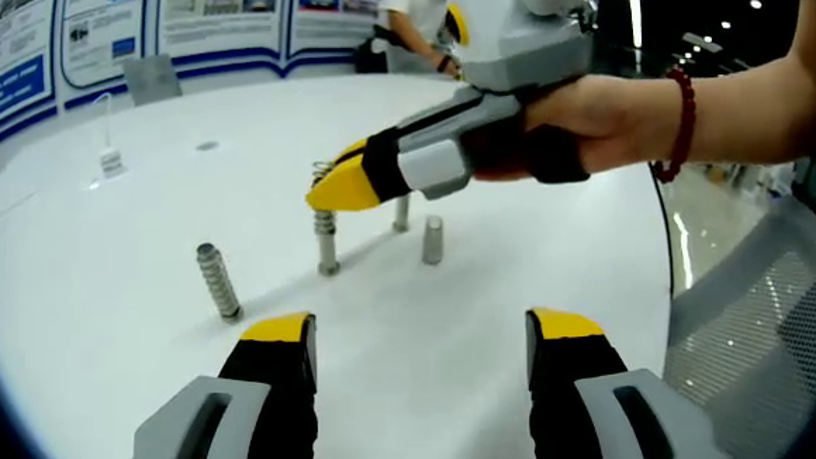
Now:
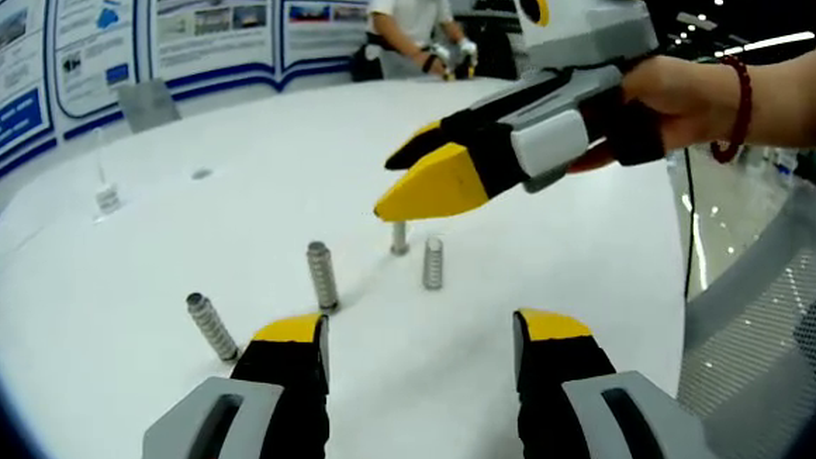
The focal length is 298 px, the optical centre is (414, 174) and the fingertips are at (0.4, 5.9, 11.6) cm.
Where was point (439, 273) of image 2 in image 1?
[438, 250]
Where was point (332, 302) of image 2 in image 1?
[334, 265]
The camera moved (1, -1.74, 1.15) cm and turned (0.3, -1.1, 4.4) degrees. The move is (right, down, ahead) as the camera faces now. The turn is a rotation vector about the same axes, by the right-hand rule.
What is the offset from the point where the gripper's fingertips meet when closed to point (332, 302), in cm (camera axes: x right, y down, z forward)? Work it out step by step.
Match in image 1: (334, 265)
Lens distortion: too large to triangulate
Depth by eye ≈ 19.4 cm
Right of the camera ≈ -5.9 cm
Down from the camera ≈ 9.1 cm
Offset = (right, down, depth) − fingertips = (-5.9, 9.1, 19.4) − (0.4, 5.9, 11.6) = (-6.3, 3.2, 7.8) cm
Would the fingertips close on that exact spot? no
